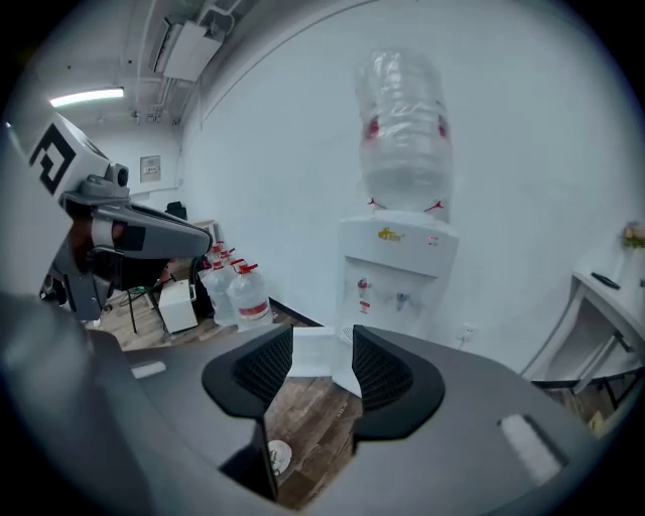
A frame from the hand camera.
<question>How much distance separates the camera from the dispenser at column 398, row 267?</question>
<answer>about 33.5cm</answer>
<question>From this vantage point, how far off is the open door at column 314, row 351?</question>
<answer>about 62.3cm</answer>
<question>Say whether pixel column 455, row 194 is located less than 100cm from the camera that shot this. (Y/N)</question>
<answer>Y</answer>
